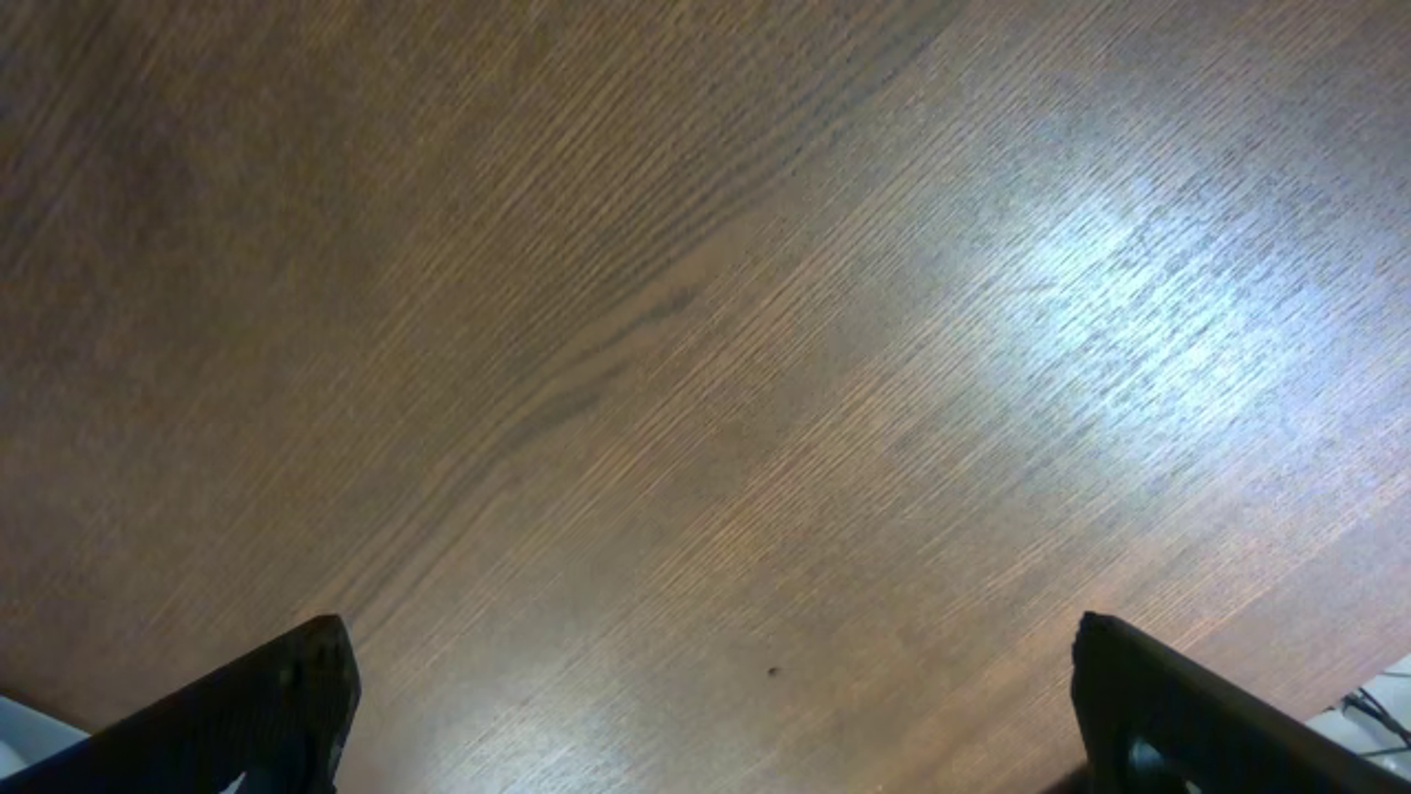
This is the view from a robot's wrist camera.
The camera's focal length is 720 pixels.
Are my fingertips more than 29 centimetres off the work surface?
no

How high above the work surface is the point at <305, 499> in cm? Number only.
0.0

